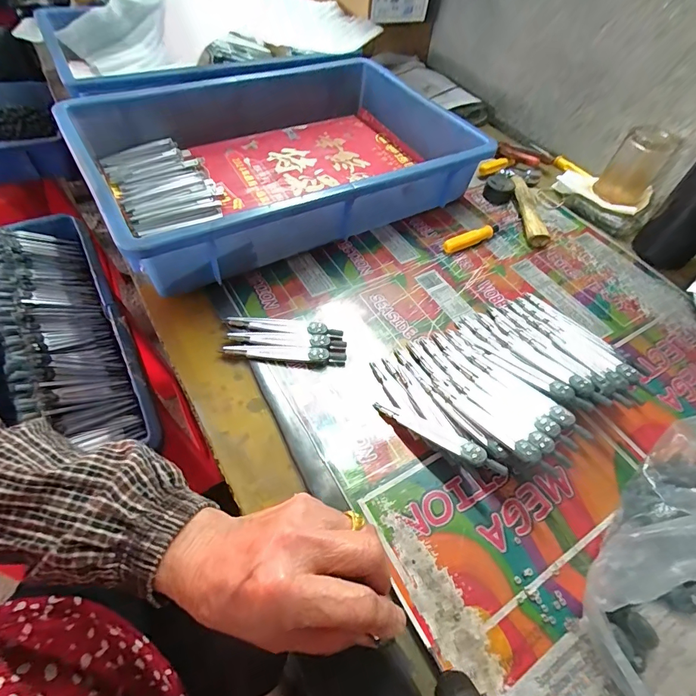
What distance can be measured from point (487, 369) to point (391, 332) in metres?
0.097

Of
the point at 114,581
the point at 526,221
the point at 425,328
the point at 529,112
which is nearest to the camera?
the point at 114,581

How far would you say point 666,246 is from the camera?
47.0cm

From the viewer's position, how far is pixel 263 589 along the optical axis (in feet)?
0.612

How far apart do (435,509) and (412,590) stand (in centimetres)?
5.6

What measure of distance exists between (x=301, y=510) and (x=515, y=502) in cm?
17.6

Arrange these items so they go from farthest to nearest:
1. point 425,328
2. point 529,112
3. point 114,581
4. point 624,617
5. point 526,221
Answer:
1. point 529,112
2. point 526,221
3. point 425,328
4. point 624,617
5. point 114,581

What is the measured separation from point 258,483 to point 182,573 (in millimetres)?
83

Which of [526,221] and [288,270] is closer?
[288,270]

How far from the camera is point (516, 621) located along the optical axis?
0.254m

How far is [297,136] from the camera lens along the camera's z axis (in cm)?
58.3

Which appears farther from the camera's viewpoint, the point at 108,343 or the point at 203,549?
the point at 108,343

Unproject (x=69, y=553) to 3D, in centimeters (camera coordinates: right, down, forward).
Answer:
(-15.1, 11.2, 21.4)

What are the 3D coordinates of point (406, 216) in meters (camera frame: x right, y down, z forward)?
(0.072, -0.163, 0.488)

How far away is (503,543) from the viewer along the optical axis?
28.2cm

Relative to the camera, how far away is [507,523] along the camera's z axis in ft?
0.956

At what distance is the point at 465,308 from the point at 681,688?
0.315 m

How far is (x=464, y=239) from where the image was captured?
0.468 m

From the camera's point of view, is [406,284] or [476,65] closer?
[406,284]

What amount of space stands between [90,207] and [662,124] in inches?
63.29

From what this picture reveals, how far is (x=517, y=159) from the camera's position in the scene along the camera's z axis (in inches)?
22.93

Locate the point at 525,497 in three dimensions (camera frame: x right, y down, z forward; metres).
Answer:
(0.136, 0.115, 0.303)

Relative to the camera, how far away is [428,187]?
45.5 cm
